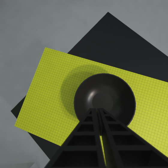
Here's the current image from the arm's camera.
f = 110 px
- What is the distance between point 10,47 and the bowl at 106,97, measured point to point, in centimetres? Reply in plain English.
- The straight-line distance between point 10,47 and the bowl at 106,97 is 175.9 cm.
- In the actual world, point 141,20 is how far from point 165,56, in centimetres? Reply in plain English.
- A straight line from point 141,20 to point 165,56 would be 132.2 cm long.
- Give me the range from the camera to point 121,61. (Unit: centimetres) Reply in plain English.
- From the lens, point 121,61 is about 43.2 cm away.
